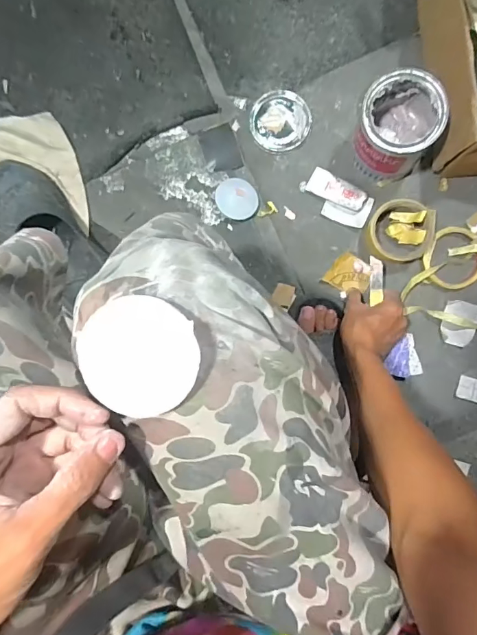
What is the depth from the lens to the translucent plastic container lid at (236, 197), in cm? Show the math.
Edge pixels: (214, 199), (259, 199)
Real size parallel to the image plane ≈ 6.8 cm
Size in pixels = 259 - 214 = 45 px
Focal length ≈ 430 px
Depth = focal length * real size / size in pixels = 430 * 6.8 / 45 = 65.0 cm
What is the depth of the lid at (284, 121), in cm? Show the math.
Edge pixels: (280, 89), (280, 153)
Real size parallel to the image plane ≈ 9.9 cm
Size in pixels = 153 - 89 = 64 px
Depth = focal length * real size / size in pixels = 430 * 9.9 / 64 = 66.5 cm
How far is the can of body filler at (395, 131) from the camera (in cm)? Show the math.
Edge pixels: (401, 69), (401, 178)
Real size parallel to the image plane ≈ 15.1 cm
Size in pixels = 178 - 69 = 109 px
Depth = focal length * real size / size in pixels = 430 * 15.1 / 109 = 59.6 cm
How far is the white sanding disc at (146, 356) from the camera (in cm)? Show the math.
Edge pixels: (76, 356), (201, 356)
Real size parallel to the image plane ≈ 6.9 cm
Size in pixels = 201 - 76 = 125 px
Depth = focal length * real size / size in pixels = 430 * 6.9 / 125 = 23.7 cm
